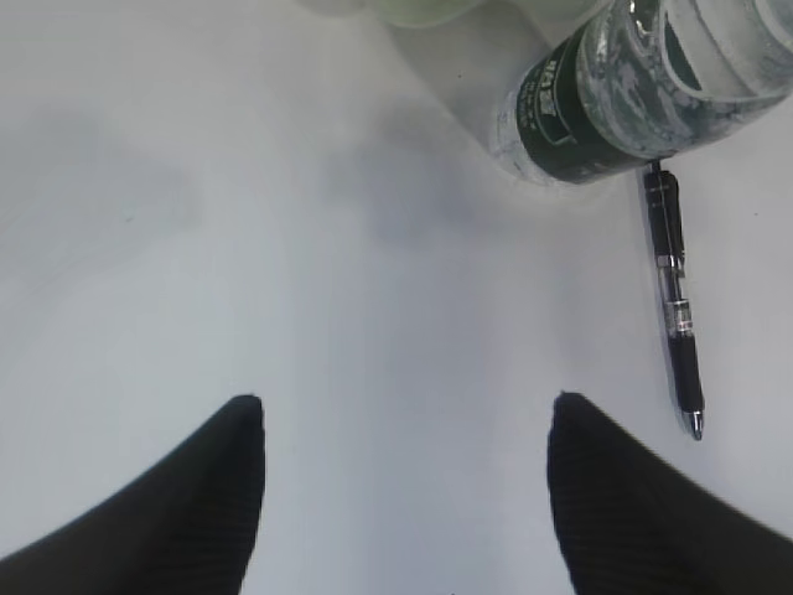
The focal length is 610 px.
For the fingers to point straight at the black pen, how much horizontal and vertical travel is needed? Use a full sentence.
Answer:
Aligning the claw with the black pen in the end effector's frame takes 12.9 cm to the right and 0.4 cm up.
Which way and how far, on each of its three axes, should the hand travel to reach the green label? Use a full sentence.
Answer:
The move that takes the tool tip to the green label, in its own frame, is 6.2 cm to the right, 3.7 cm up and 14.5 cm forward.
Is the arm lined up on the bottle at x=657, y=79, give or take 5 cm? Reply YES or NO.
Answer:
NO
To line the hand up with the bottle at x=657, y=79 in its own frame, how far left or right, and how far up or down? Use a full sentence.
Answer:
The gripper should go 7.6 cm to the right and 6.2 cm up.
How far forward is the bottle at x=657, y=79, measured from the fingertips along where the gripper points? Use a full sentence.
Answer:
The remaining forward travel before the fingers are even with the bottle at x=657, y=79 is 9.4 cm.
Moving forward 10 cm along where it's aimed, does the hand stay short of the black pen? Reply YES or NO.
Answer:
YES
